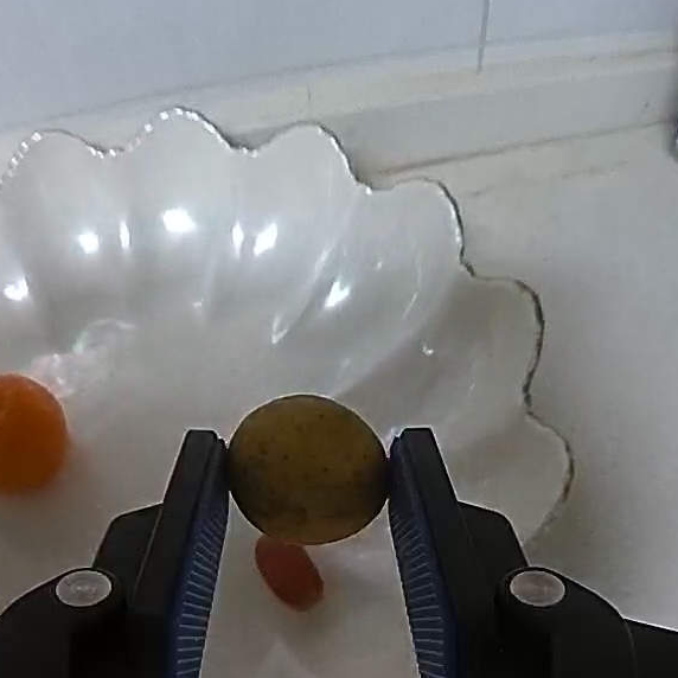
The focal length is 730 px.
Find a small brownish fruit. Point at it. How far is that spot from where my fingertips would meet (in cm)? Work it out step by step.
Where the fingertips would meet: pixel (312, 454), depth: about 12.9 cm
Small brownish fruit: pixel (309, 468), depth: about 11.3 cm
Ahead = object depth - fingertip depth = 11.3 - 12.9 = -1.6 cm
Right of the fingertips: about -0.1 cm
Down from the fingertips: about -0.2 cm
Total distance = sqrt(ahead^2 + right^2 + down^2) = sqrt((-1.6)^2 + (-0.1)^2 + (-0.2)^2) = 1.6 cm
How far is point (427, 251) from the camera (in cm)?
27.5
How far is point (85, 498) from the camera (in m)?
0.261
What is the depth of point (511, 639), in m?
0.073
